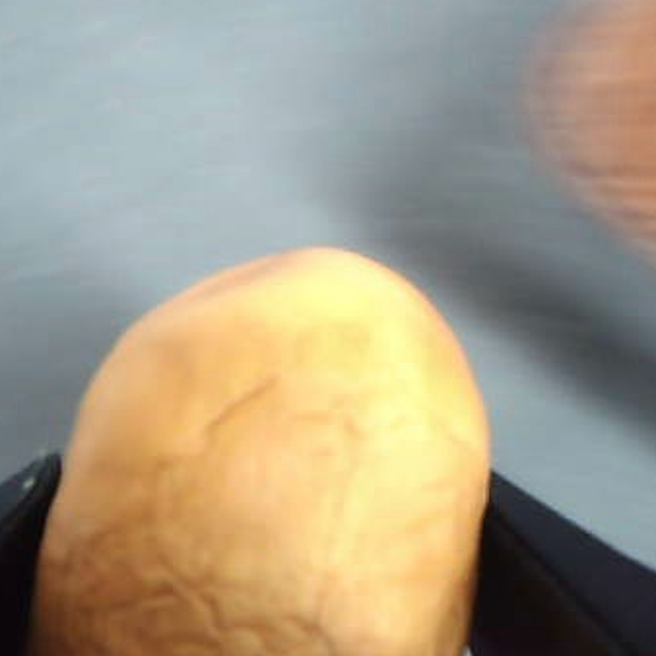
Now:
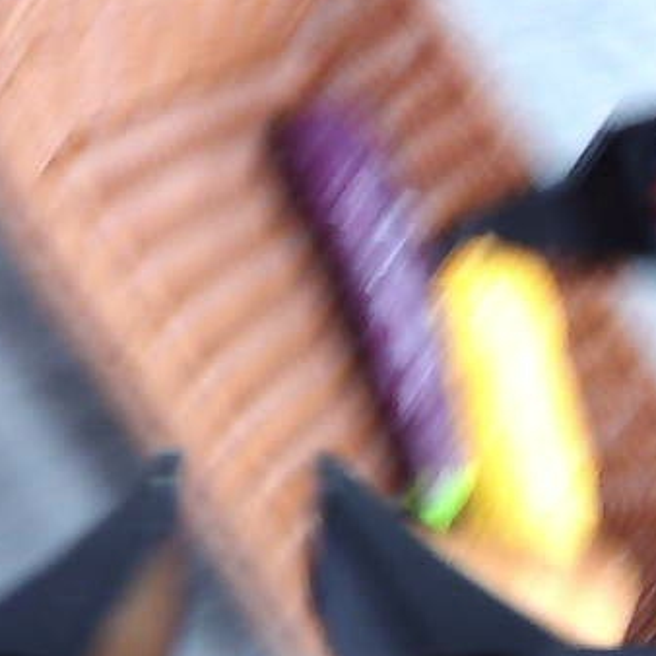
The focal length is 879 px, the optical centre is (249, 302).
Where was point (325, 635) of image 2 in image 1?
on the gripper
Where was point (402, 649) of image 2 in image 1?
on the gripper
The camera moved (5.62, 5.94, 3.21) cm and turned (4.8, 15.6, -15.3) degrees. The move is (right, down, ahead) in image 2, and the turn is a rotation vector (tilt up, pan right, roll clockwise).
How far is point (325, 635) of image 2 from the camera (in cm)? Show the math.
Match in image 1: it moves with the camera, so can't triangulate
Estimated depth ≈ 10.4 cm
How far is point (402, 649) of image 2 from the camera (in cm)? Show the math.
Match in image 1: it moves with the camera, so can't triangulate
Estimated depth ≈ 7.9 cm
